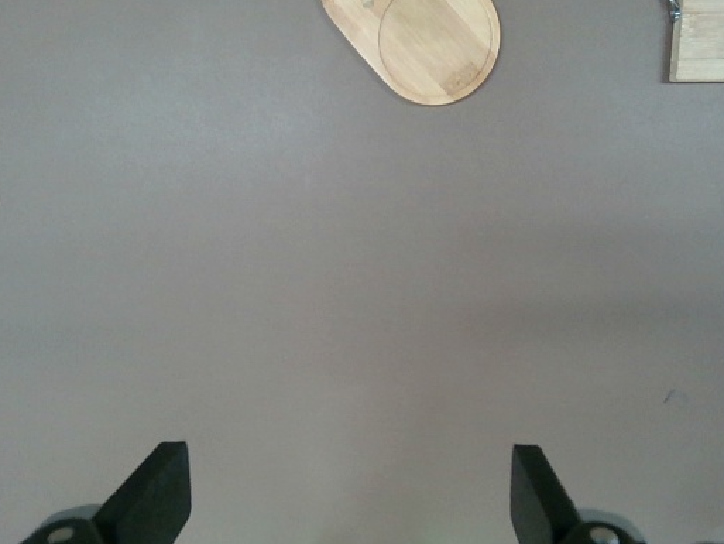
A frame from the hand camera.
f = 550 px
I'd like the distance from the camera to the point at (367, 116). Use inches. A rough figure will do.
I'd estimate 24 inches.

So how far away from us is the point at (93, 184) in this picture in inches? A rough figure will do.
25 inches from the camera.

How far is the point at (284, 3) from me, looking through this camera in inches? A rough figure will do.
Its depth is about 23 inches.

